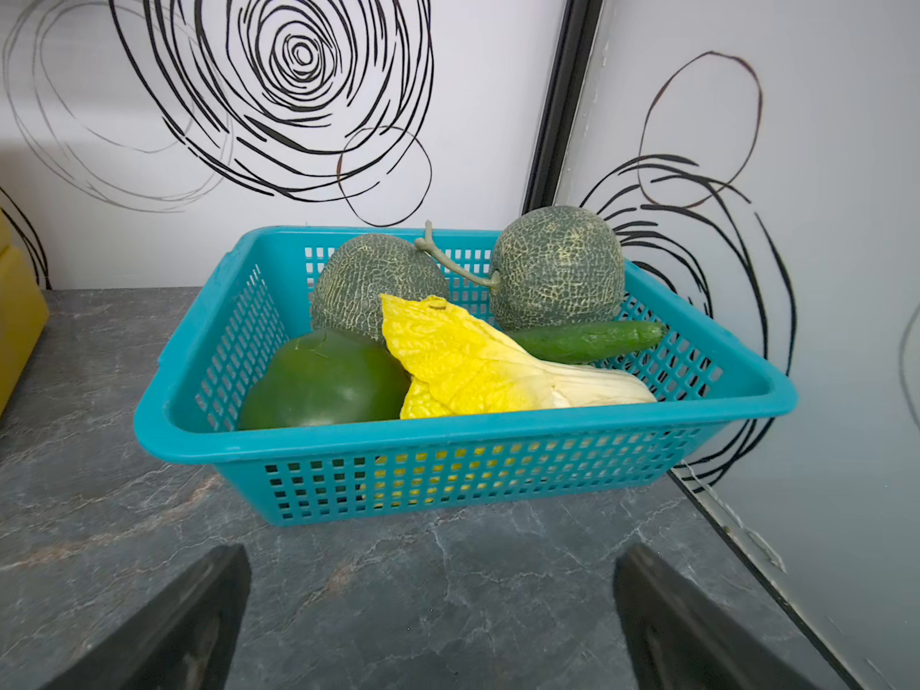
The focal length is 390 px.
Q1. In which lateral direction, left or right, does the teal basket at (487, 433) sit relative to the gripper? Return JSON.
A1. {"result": "right"}

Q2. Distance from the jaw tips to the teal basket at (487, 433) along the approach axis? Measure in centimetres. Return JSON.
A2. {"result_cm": 7.7}

